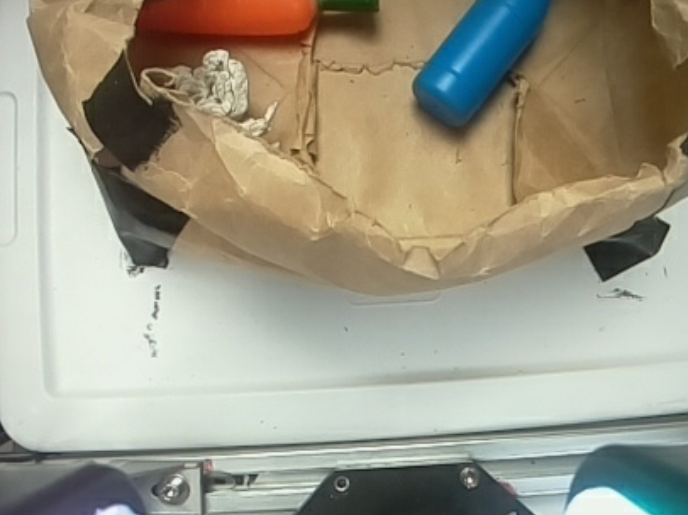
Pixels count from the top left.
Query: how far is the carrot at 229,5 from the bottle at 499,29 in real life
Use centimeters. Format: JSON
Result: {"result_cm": 13.1}
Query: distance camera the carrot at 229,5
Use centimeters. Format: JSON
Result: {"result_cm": 28.1}
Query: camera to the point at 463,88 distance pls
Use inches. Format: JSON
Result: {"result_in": 10.5}
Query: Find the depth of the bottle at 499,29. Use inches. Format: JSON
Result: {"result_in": 10.6}
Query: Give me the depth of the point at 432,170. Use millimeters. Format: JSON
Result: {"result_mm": 291}
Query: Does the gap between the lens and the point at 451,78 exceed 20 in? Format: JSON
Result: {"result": false}
